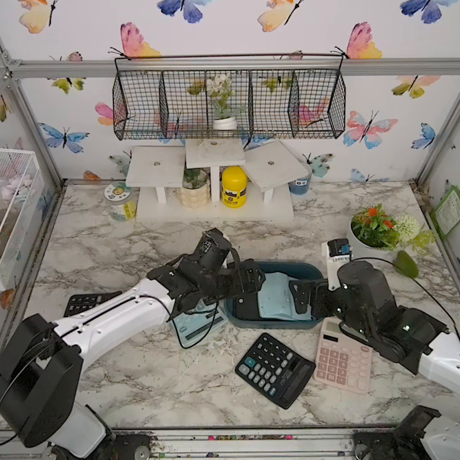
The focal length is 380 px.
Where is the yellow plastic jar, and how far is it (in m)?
(234, 178), 1.077 m
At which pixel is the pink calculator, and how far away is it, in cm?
(342, 361), 85.6 cm
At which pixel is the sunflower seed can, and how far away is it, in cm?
(121, 199), 107.7 cm
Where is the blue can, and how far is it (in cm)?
(298, 187), 117.9 cm
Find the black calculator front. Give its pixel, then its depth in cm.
(276, 370), 83.4 cm
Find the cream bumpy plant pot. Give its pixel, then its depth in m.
(195, 187), 1.124 m
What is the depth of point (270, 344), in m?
0.880
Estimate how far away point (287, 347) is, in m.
0.879
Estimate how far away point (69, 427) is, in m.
0.543
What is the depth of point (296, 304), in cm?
72.3
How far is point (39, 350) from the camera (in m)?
0.485
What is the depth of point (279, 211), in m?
1.155
